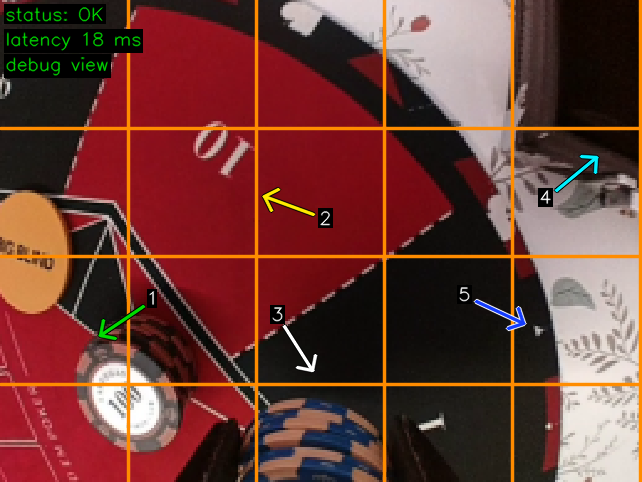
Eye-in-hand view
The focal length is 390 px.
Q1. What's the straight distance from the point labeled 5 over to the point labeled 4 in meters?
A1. 0.062

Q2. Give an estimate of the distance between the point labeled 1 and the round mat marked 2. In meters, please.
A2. 0.070

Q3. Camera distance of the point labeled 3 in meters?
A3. 0.125

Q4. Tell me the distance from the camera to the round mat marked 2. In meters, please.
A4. 0.124

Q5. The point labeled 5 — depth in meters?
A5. 0.123

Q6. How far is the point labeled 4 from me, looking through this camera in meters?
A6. 0.091

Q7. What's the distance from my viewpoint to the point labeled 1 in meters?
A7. 0.109

